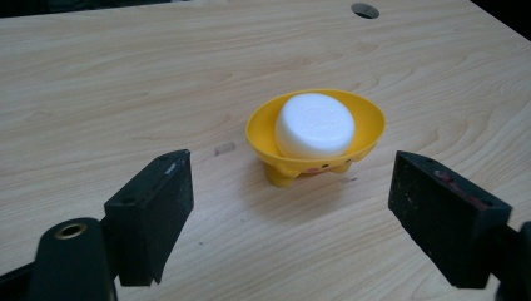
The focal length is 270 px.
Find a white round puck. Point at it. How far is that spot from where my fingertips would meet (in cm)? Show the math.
Where the fingertips would meet: at (288, 168), depth ≈ 11.4 cm
White round puck: at (313, 123), depth ≈ 21.9 cm
Forward = object depth - fingertip depth = 21.9 - 11.4 = 10.5 cm
Right of the fingertips ≈ 2.9 cm
Down from the fingertips ≈ -2.9 cm
Total distance = √(forward² + right² + down²) = √(10.5² + 2.9² + (-2.9)²) = 11.3 cm
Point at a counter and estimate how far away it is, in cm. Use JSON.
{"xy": [127, 82], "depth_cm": 30.4}
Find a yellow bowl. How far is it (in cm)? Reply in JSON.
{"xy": [368, 122], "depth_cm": 24.8}
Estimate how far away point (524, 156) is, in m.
0.316
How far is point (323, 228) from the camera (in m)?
0.237
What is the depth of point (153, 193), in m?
0.070
